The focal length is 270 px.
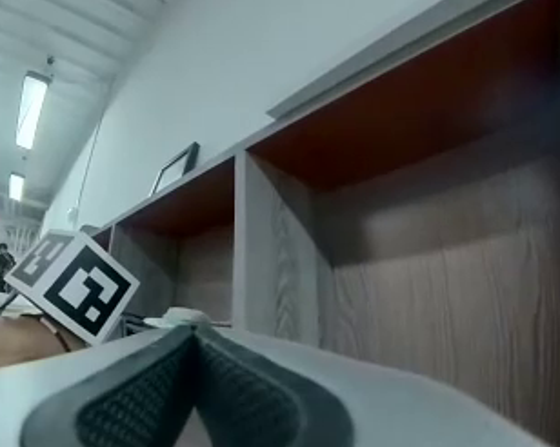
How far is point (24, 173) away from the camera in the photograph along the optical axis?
9.385 feet

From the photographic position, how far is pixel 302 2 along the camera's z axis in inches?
17.01

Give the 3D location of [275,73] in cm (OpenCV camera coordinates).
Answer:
(0.3, -25.5, 43.9)

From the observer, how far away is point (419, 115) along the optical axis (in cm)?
20.2

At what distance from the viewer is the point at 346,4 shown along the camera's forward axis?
0.36 m

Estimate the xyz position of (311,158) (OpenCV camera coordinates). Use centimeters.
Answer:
(3.0, -5.7, 24.9)

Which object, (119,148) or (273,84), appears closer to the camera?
(273,84)

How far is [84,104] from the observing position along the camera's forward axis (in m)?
2.01

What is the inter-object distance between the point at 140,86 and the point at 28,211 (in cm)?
427.2

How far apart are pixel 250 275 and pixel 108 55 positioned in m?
2.31

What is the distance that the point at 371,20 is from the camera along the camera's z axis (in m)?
0.33

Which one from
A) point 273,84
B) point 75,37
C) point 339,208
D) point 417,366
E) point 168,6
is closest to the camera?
point 417,366

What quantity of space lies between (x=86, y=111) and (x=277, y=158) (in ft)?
9.26

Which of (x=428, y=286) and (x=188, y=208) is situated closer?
(x=428, y=286)

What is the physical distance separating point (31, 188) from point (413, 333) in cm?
504.3

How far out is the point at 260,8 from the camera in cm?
52.7

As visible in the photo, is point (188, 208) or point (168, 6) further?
point (168, 6)

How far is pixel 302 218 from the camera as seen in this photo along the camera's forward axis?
0.896 feet

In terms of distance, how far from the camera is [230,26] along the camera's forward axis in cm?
60.7

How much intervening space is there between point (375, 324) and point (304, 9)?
49.8cm

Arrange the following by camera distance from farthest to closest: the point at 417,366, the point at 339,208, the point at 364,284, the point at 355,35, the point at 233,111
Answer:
1. the point at 233,111
2. the point at 355,35
3. the point at 339,208
4. the point at 364,284
5. the point at 417,366

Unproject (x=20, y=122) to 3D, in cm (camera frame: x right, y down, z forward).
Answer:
(-222.9, -88.1, 160.0)

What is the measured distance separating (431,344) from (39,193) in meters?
5.12
